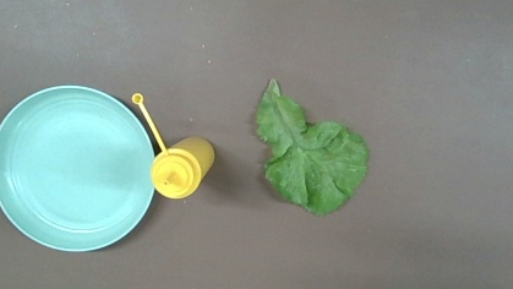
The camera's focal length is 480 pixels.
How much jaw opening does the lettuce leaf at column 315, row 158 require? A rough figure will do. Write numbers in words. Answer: Four inches
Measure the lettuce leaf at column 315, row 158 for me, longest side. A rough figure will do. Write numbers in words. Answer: Six inches
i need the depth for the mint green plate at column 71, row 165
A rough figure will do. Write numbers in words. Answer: Twenty-three inches
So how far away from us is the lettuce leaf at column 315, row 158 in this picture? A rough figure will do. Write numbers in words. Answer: Twenty-two inches
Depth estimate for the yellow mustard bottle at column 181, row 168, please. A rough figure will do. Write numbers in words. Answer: Seventeen inches
